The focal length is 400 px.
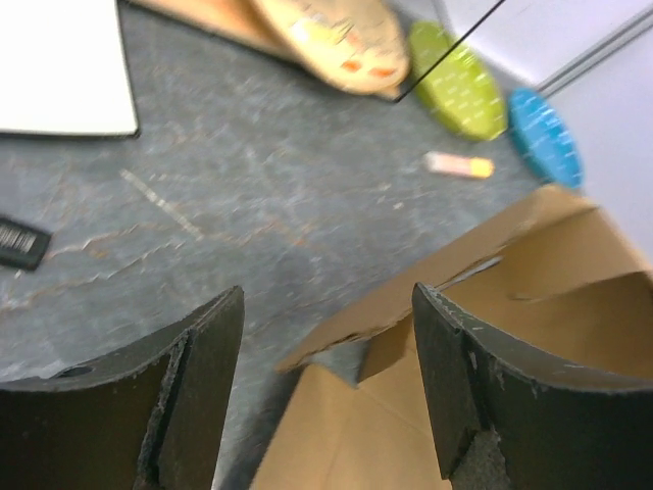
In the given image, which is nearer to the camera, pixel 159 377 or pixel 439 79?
pixel 159 377

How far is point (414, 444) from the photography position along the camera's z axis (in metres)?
0.306

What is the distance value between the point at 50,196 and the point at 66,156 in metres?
0.030

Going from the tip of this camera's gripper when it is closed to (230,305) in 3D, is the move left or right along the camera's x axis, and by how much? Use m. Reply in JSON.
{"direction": "left", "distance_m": 0.031}

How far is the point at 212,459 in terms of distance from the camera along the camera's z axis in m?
0.113

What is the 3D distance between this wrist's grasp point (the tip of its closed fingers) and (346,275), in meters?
0.186

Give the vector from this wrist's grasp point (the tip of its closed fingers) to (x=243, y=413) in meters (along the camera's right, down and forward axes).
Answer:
(-0.053, 0.085, 0.096)

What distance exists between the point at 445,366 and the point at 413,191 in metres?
0.339

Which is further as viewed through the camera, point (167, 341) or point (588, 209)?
point (588, 209)

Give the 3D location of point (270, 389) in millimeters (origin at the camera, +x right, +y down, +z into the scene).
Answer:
(-40, 94, 261)

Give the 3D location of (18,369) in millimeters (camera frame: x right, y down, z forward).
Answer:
(-154, 60, 194)

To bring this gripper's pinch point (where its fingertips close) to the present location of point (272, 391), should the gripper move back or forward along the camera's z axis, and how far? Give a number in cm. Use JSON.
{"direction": "forward", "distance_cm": 11.2}

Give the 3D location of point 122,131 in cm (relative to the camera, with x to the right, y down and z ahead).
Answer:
(-13.0, -7.1, 24.6)

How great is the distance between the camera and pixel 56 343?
0.207m

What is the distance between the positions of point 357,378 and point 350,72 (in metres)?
0.291

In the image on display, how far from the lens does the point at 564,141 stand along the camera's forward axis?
0.717 m

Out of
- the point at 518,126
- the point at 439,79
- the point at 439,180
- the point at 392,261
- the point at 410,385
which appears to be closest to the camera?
the point at 410,385

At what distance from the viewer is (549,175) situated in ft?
2.000

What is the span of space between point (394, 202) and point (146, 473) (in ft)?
1.167

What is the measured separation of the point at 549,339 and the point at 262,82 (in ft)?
1.044

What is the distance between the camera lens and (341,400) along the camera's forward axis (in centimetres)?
28.2

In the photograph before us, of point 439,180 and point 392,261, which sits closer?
point 392,261

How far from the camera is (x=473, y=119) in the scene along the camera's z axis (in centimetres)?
56.0

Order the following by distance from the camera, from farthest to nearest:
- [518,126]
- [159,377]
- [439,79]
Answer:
[518,126]
[439,79]
[159,377]

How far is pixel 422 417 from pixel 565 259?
0.176 metres

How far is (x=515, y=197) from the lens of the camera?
1.844ft

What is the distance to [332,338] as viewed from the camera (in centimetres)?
24.5
